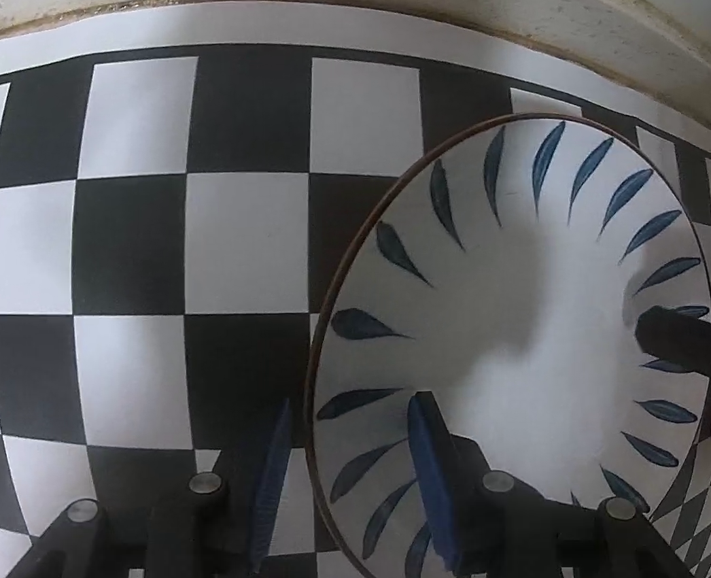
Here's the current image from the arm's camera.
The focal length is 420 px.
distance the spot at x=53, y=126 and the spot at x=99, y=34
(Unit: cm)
Roughly 3.6 centimetres.
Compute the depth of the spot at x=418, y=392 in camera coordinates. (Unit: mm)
The depth is 124 millimetres.
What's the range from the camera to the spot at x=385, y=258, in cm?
Somewhere near 12.7 centimetres.
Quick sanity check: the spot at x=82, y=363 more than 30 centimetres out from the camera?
no
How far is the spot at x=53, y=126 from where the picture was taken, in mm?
About 100 millimetres.
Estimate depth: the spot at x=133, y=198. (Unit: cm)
10.8 centimetres.
